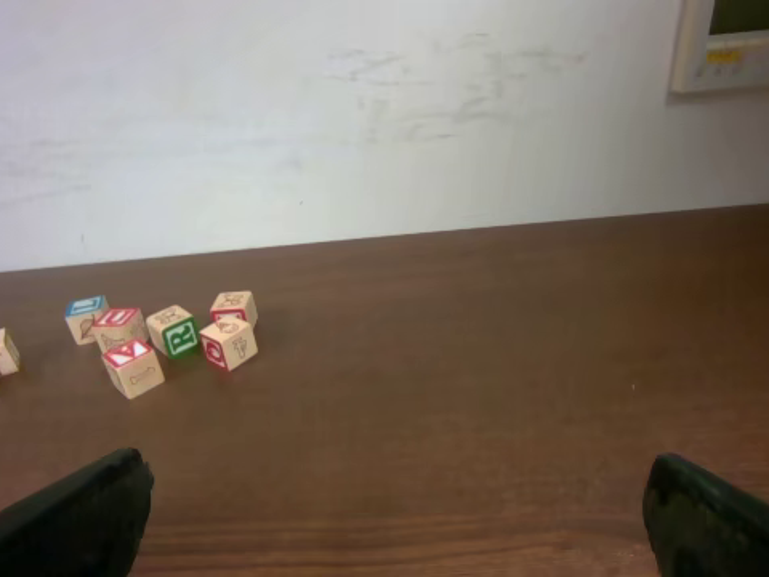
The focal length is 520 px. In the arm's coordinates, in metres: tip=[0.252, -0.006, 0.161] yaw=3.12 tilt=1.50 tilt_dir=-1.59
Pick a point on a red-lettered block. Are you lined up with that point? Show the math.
Red-lettered block: pixel (119, 327)
Spot straight below the gripper: below the image
Gap right in the image ≈ -0.246 m
Gap up in the image ≈ 0.298 m
Image right, in the arm's axes = (cos(yaw), sin(yaw)) = (cos(3.12), sin(3.12)) = (-1.000, 0.022)
Image up, in the arm's axes = (-sin(yaw), cos(yaw)) = (-0.022, -1.000)
Move = gap right × image right + gap up × image up = -0.246 × (-1.000, 0.022) + 0.298 × (-0.022, -1.000) = (0.239, -0.303) m
New position = tip + move = (0.252, -0.006) + (0.239, -0.303) = (0.491, -0.309) m
Distance to move = √(0.239² + (-0.303)²) = 0.386 m
Lined up (within 0.02 m)? 0.386 ≥ 0.02, so no
